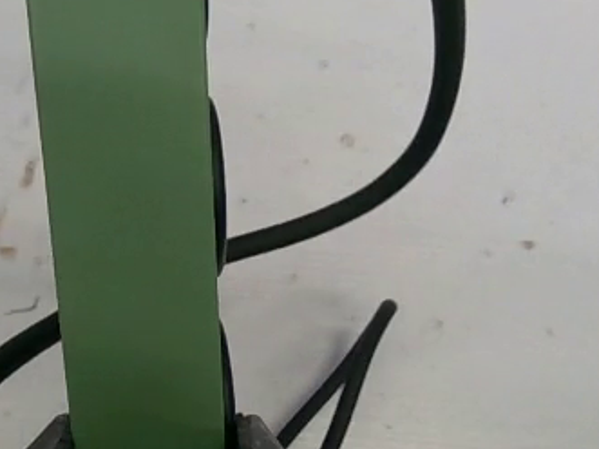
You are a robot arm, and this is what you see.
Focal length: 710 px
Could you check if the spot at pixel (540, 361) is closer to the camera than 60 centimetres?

yes

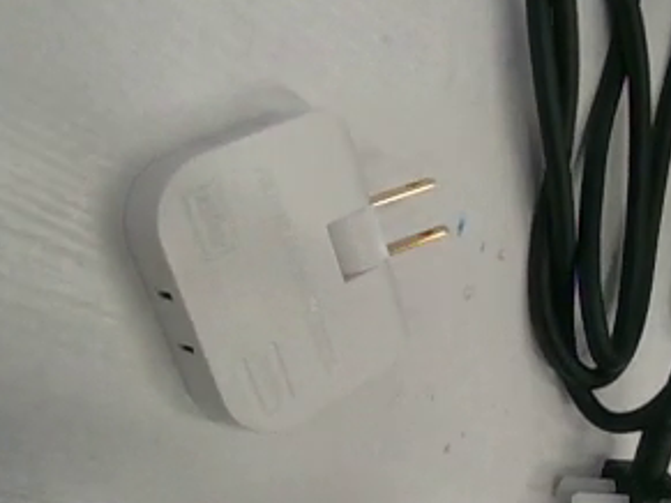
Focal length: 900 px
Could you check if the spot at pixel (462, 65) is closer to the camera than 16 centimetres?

no

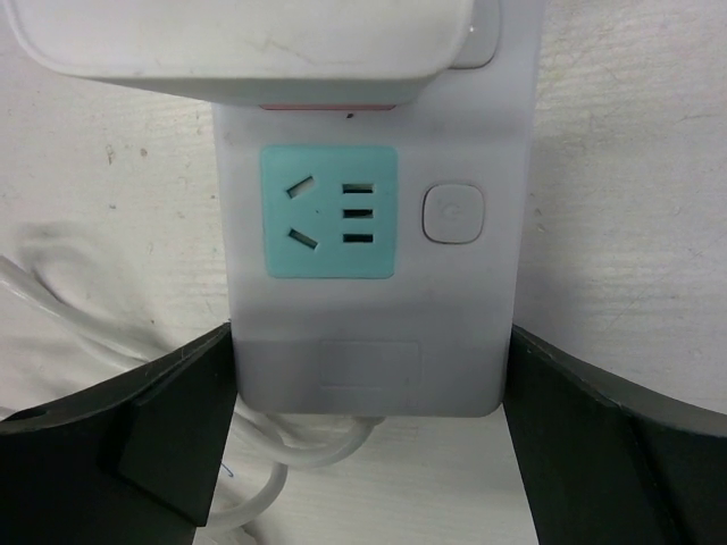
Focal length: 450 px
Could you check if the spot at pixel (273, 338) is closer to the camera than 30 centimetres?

yes

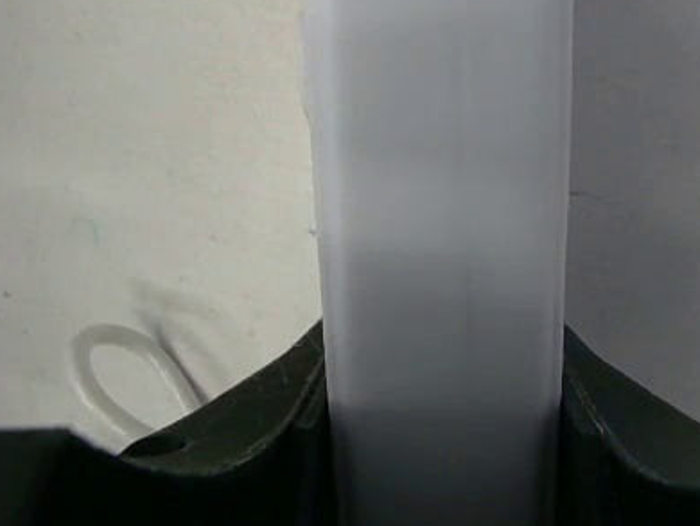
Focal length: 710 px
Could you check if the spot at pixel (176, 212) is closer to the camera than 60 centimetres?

yes

